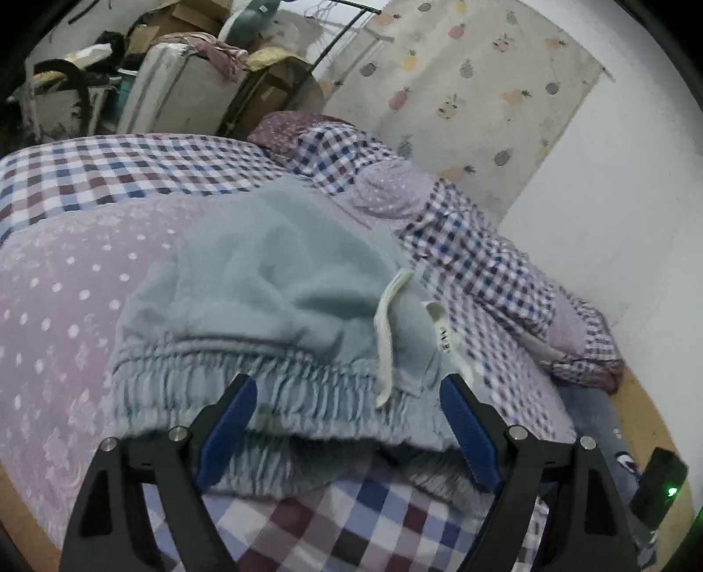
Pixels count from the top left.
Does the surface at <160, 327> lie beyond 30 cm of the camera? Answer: no
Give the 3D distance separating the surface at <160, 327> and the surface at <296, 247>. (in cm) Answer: roughly 11.2 cm
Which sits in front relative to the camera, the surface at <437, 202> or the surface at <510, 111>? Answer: the surface at <437, 202>
